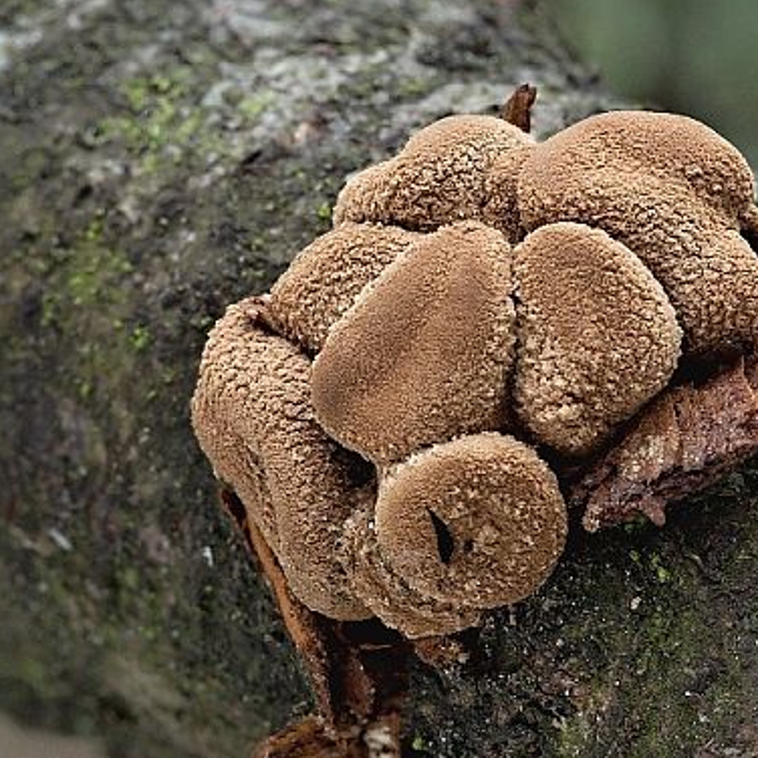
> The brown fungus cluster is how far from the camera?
The brown fungus cluster sits about 9.8 centimeters away.
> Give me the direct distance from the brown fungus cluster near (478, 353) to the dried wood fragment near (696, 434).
1.1 centimeters
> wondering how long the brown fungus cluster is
I'd put the brown fungus cluster at 2.9 centimeters.
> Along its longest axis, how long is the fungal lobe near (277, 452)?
close to 1.6 centimeters
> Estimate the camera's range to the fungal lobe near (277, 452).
Roughly 10.3 centimeters.
